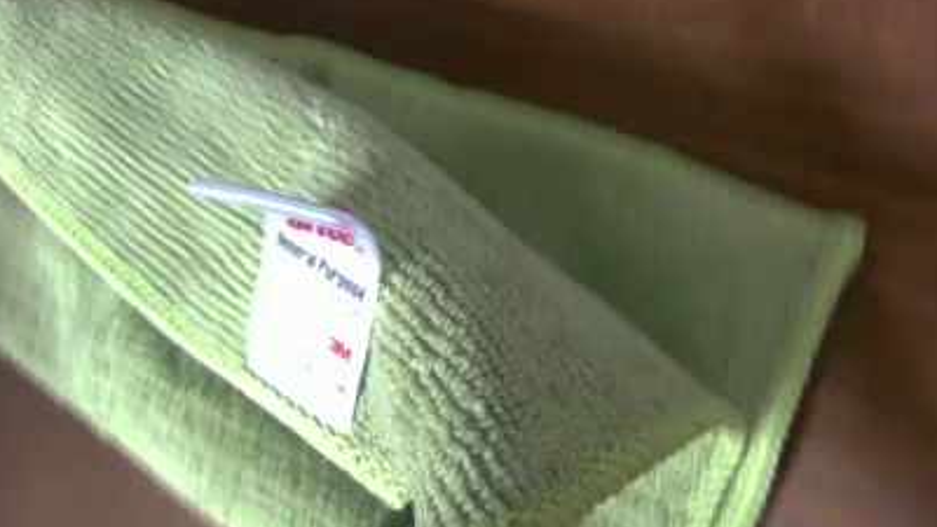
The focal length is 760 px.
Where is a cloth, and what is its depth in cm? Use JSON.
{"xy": [593, 265], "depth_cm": 15.3}
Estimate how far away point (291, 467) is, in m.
0.190
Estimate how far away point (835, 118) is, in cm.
13.4
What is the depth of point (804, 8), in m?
0.138
